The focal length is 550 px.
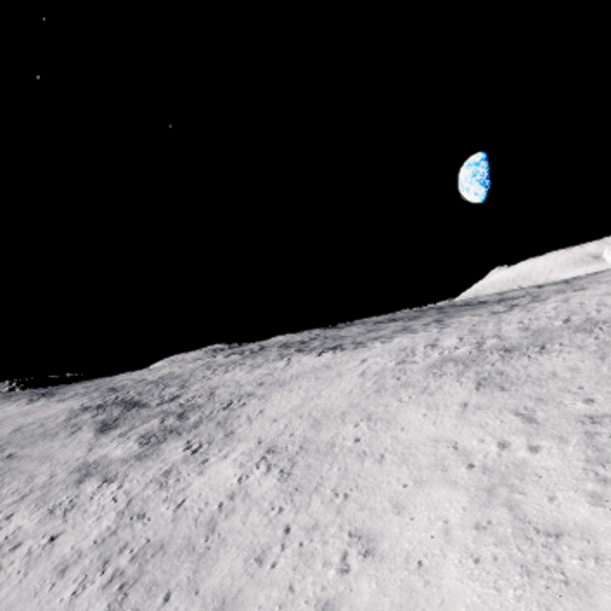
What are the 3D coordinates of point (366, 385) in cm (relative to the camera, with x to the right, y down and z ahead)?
(277, 376, 2501)

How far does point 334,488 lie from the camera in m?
14.3

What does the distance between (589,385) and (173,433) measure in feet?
68.2

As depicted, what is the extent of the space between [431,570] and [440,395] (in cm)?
968

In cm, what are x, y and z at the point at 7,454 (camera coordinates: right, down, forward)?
(-1936, 989, 3599)

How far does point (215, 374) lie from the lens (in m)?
53.9

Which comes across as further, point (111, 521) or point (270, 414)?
point (270, 414)

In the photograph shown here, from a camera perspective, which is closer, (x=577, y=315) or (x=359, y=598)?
(x=359, y=598)

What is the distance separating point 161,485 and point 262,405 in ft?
30.1

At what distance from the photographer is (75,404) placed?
5784cm

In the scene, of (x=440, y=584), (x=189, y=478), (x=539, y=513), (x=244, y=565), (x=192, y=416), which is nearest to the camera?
(x=440, y=584)

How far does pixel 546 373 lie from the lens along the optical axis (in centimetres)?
1640

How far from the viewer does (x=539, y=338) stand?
20.9 m

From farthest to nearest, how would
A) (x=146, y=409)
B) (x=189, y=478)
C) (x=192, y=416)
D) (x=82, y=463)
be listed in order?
(x=146, y=409), (x=192, y=416), (x=82, y=463), (x=189, y=478)

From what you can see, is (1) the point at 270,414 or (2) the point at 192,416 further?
(2) the point at 192,416

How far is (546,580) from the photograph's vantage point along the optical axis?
798cm

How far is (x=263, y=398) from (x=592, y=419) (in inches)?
810

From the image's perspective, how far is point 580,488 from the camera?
9.76 meters

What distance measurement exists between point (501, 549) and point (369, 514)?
3.66m

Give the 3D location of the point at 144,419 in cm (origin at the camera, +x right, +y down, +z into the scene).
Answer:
(-1042, 761, 3581)

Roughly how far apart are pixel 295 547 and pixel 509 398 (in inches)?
295

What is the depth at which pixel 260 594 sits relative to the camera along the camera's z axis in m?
10.8

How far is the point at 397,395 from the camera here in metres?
21.0
